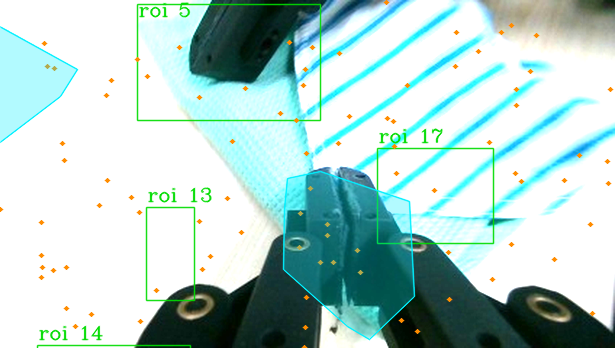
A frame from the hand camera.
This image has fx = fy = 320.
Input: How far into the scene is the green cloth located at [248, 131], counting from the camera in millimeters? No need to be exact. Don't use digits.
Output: one hundred five millimetres
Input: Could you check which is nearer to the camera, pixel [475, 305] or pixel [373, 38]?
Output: pixel [475, 305]
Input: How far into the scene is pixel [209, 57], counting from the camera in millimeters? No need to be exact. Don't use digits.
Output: one hundred fourteen millimetres
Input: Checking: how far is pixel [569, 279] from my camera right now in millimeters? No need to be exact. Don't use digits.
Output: one hundred thirty-three millimetres
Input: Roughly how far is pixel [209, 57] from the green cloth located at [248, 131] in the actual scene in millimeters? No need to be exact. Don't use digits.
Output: thirty-three millimetres
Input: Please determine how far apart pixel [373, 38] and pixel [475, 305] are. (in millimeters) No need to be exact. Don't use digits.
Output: one hundred eleven millimetres
